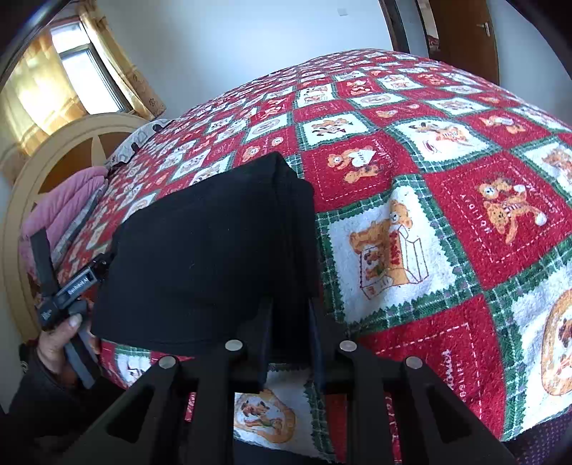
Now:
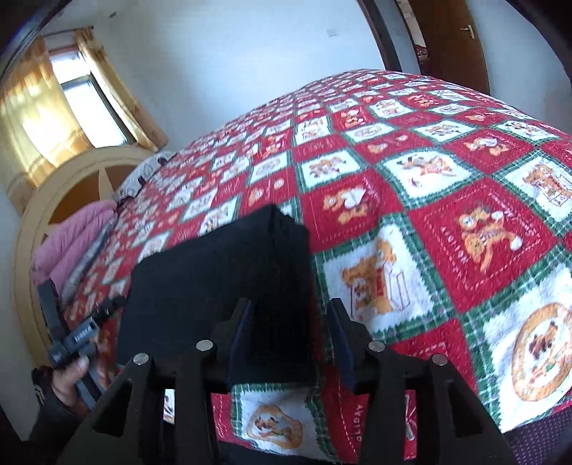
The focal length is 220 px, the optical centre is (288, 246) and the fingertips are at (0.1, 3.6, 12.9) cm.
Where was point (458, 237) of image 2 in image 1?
[480, 206]
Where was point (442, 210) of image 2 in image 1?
[460, 177]
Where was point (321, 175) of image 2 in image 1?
[325, 134]
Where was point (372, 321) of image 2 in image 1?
[385, 294]
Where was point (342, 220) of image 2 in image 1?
[349, 180]
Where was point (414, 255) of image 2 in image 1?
[432, 221]
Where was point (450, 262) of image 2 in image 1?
[472, 232]
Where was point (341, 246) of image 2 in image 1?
[348, 207]
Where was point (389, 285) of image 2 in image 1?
[405, 253]
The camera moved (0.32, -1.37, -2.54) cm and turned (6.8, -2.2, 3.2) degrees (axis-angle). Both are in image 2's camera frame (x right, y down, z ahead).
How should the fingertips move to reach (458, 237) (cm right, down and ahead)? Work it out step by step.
Same point in image 1: (480, 206)
Lens distortion: too large to triangulate
Depth by eye ≈ 11.9 cm
Right of the camera ≈ 11.9 cm
Down from the camera ≈ -0.6 cm
Offset = (right, down, depth) − fingertips = (11.9, -0.6, 11.9) − (0.1, 3.6, 12.9) = (11.8, -4.2, -1.0) cm
Between the fingers? no
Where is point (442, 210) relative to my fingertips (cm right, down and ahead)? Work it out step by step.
Same point in image 1: (460, 177)
Lens distortion: too large to triangulate
Depth by eye ≈ 14.0 cm
Right of the camera ≈ 12.1 cm
Down from the camera ≈ -2.8 cm
Offset = (right, down, depth) − fingertips = (12.1, -2.8, 14.0) − (0.1, 3.6, 12.9) = (12.0, -6.4, 1.1) cm
Between the fingers? no
